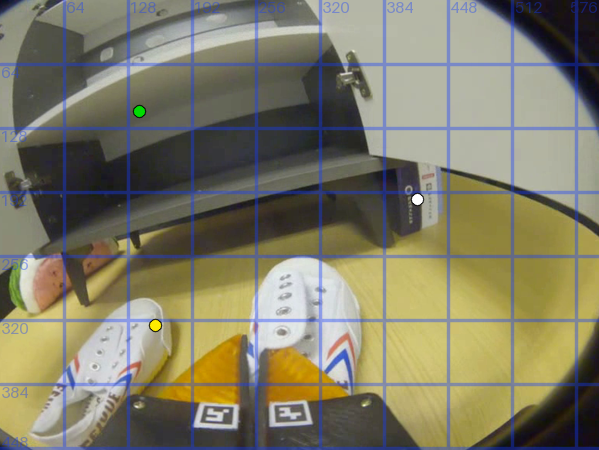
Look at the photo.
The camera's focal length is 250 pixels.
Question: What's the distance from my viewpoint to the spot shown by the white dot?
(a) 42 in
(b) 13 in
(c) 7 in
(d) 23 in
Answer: (b)

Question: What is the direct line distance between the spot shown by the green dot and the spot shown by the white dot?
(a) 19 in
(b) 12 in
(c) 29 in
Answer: (a)

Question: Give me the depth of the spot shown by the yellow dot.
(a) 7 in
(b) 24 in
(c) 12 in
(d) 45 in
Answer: (a)

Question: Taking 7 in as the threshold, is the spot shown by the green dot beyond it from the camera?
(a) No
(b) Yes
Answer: (b)

